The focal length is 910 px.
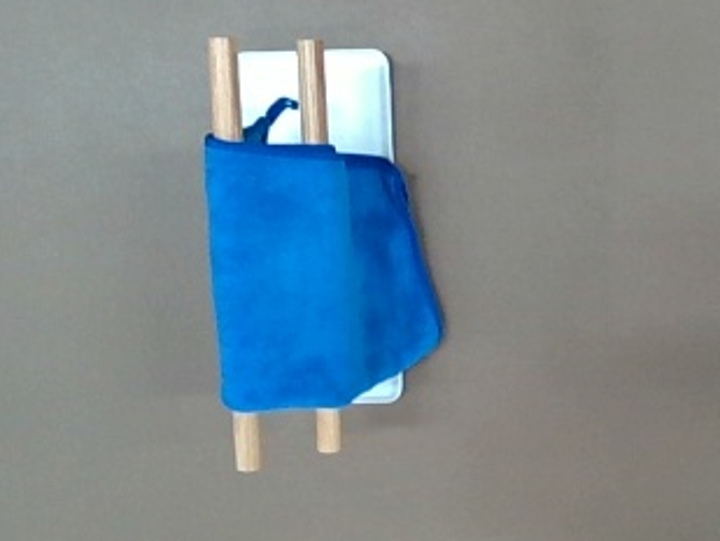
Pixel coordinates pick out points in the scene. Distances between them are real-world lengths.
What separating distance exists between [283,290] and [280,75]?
17.3 centimetres

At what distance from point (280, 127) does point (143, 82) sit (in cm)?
10.1

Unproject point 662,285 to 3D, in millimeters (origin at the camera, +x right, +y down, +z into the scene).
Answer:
(211, 11, 606)

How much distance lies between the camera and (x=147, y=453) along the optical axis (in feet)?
2.268

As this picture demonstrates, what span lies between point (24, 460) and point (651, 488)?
17.99 inches

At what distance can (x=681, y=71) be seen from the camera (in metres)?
0.581

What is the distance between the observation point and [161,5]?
63.9 centimetres

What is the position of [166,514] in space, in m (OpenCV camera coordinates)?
(-0.138, 0.179, 0.696)

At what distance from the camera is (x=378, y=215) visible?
1.916ft

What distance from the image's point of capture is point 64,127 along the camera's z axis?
664mm

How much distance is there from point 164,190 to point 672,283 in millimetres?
359

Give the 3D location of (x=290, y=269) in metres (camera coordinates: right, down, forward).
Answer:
(-0.037, 0.000, 0.522)

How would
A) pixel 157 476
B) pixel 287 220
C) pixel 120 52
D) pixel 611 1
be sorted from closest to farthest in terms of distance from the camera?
pixel 287 220
pixel 611 1
pixel 120 52
pixel 157 476

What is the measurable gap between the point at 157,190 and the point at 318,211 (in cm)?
18.3

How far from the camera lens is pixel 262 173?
50.7 centimetres

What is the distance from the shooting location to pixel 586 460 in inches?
24.97

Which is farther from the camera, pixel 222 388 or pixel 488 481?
pixel 488 481

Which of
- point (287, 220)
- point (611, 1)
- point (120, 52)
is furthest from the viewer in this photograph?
point (120, 52)

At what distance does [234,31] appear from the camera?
24.91 inches

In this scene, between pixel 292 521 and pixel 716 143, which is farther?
pixel 292 521

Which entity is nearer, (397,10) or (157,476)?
(397,10)

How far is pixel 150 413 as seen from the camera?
2.251 feet

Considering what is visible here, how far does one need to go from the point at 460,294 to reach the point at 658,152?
16.9 cm
